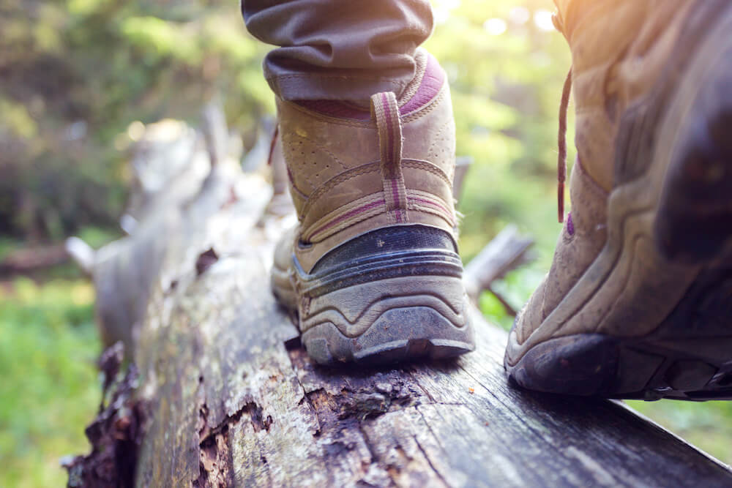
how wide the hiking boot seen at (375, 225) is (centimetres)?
9.0 cm
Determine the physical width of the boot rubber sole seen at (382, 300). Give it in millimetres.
91 mm
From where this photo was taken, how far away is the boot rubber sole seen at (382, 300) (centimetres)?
31.6 cm
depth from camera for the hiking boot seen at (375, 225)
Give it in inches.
12.9 in
